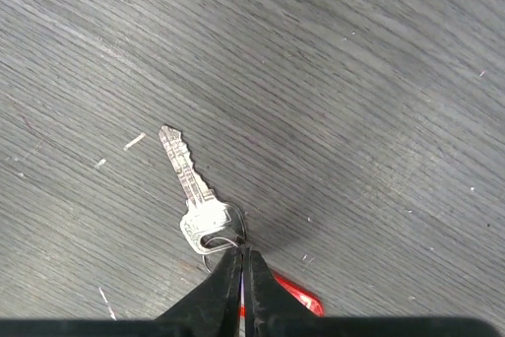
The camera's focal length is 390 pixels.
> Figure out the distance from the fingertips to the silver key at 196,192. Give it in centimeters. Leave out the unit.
3.0
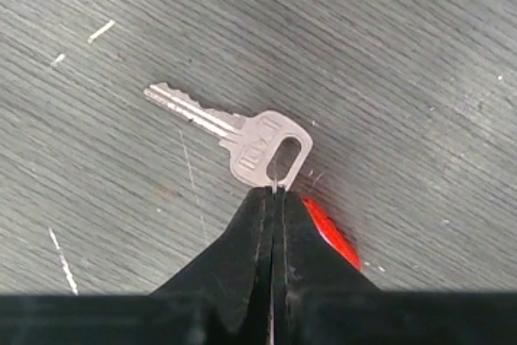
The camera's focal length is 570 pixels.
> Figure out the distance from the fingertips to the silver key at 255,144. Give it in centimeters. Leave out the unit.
3.4
